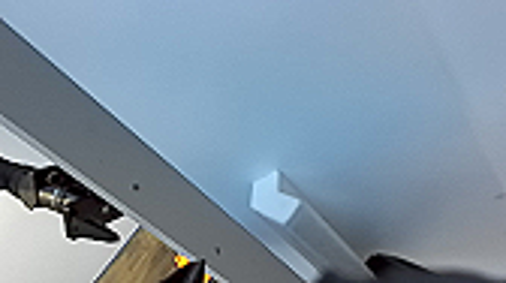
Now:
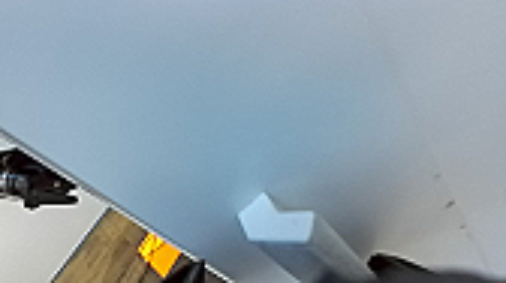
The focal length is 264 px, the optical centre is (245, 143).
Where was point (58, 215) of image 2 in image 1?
hidden
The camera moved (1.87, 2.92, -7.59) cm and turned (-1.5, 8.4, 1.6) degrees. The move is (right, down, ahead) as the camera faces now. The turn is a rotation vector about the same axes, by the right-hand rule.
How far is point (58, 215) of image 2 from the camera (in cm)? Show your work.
Match in image 1: hidden, so can't triangulate
Estimated depth ≈ 192.4 cm
